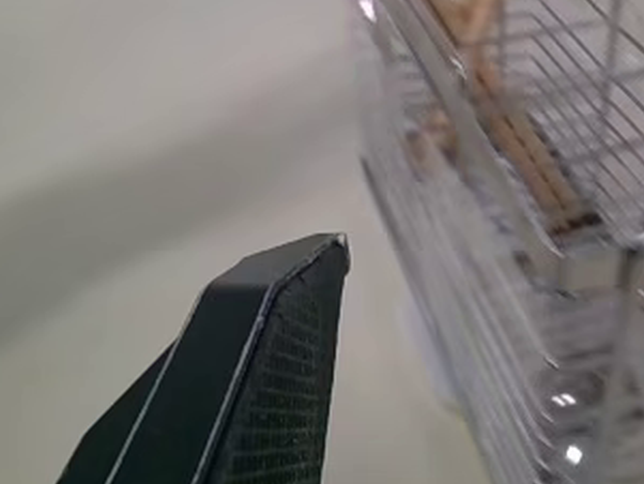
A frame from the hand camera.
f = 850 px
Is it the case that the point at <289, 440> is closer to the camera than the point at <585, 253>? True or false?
true

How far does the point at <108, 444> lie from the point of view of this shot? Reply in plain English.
Looking through the camera, the point at <108, 444> is about 6.6 centimeters away.

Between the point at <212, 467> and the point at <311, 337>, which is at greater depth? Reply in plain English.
Comparing how far the point at <212, 467> and the point at <311, 337> are from the camera, the farther is the point at <311, 337>.

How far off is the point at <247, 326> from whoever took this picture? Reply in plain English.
The depth at the point at <247, 326> is 7.3 centimeters.

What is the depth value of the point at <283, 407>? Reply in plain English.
The camera sees the point at <283, 407> at a depth of 7.6 centimeters.

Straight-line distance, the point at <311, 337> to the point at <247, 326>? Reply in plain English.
The direct distance between the point at <311, 337> and the point at <247, 326> works out to 1.5 centimeters.

